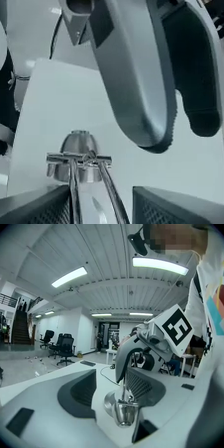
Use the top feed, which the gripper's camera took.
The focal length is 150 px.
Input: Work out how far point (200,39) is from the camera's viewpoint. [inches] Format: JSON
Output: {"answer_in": 4.3}
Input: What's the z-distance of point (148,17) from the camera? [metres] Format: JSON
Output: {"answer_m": 0.076}
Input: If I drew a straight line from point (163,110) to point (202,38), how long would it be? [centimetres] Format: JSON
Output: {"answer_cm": 8.7}
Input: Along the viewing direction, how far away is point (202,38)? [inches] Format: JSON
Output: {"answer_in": 4.3}
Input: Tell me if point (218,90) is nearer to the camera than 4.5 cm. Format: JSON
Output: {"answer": false}
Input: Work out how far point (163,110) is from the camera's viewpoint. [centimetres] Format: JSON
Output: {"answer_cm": 7.2}
